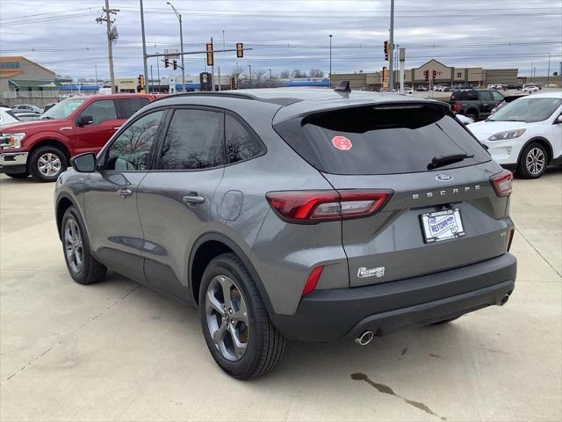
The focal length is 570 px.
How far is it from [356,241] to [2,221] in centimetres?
736

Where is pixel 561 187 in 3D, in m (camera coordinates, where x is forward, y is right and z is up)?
(10.27, 5.07, 0.42)

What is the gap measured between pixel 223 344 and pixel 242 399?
41cm

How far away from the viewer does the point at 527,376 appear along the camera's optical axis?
11.6ft

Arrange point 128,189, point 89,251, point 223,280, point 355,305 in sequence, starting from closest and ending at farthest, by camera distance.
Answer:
point 355,305 < point 223,280 < point 128,189 < point 89,251

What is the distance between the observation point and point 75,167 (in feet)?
16.0

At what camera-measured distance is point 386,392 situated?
3.36 metres

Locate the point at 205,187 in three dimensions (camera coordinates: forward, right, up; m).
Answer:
(3.51, -0.46, 0.14)

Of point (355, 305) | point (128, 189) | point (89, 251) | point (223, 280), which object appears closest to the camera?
point (355, 305)

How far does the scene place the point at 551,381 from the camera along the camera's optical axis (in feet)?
11.3

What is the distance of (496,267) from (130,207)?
2.64 meters

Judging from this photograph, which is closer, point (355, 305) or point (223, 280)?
point (355, 305)

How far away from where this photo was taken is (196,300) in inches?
151

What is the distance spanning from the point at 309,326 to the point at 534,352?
1817 millimetres

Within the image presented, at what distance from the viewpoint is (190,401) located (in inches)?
130

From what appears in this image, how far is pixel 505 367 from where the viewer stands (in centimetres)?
366

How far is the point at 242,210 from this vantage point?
10.4 ft

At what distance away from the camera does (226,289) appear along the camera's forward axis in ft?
11.2

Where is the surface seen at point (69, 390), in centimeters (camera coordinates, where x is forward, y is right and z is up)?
(345, -128, -109)

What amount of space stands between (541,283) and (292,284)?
130 inches

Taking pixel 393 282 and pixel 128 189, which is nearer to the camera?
pixel 393 282

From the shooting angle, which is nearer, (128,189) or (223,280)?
(223,280)

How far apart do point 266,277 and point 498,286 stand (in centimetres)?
140
